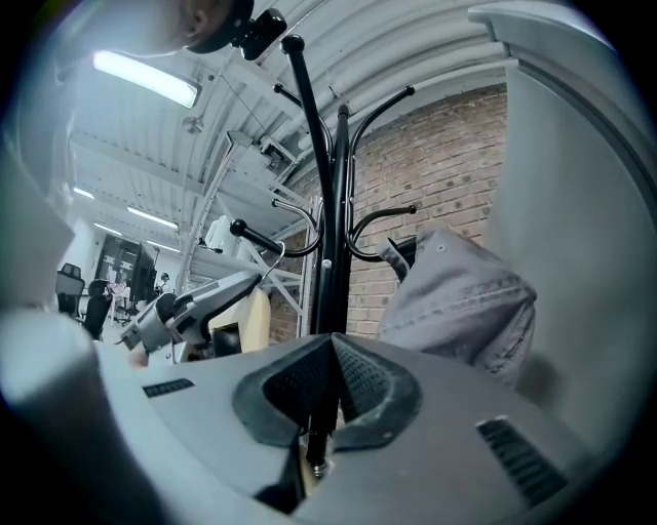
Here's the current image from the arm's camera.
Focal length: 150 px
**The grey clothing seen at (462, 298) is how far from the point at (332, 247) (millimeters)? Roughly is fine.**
154

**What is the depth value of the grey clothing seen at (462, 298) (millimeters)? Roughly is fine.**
67

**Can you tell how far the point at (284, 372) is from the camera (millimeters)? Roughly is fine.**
62

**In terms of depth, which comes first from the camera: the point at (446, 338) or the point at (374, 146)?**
point at (446, 338)

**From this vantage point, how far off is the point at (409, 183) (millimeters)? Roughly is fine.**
684

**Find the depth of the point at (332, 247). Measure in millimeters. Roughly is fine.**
200

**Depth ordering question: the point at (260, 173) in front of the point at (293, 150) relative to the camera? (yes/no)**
no

